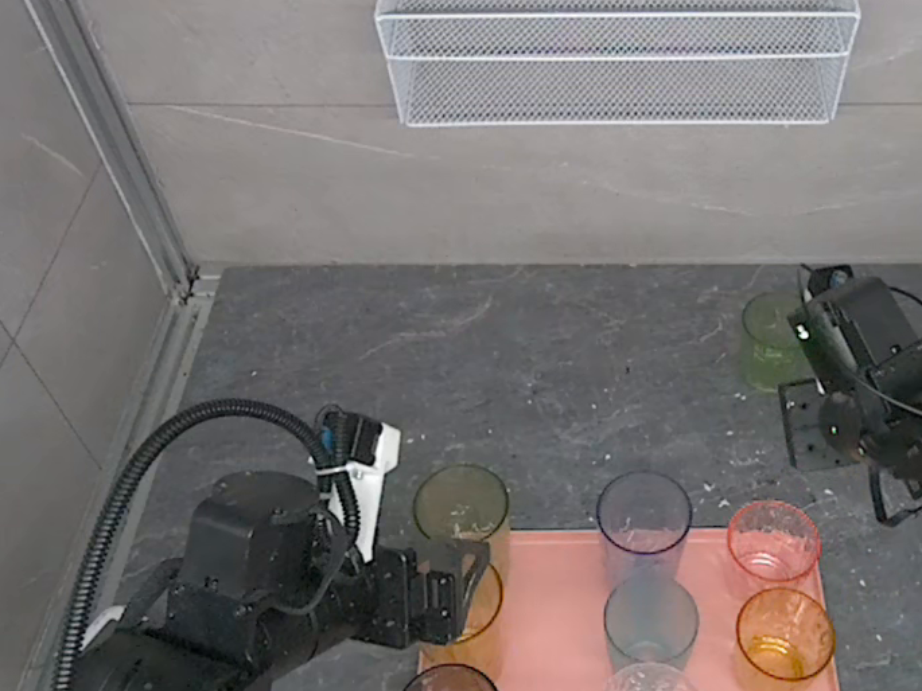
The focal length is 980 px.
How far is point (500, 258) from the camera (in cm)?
126.2
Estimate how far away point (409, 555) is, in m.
0.614
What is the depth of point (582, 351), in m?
1.150
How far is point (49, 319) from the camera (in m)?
0.989
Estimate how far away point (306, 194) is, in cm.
118.6
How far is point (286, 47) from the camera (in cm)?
103.9
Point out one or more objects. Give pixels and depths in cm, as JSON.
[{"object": "tall green glass", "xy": [471, 500], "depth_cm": 88.3}, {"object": "tall blue glass", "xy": [645, 515], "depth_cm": 88.0}, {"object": "teal dimpled glass", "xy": [650, 620], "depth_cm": 88.4}, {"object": "white wire basket", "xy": [565, 54], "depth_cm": 95.7}]
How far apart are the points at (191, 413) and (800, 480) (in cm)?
68.3
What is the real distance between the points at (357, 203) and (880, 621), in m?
0.764
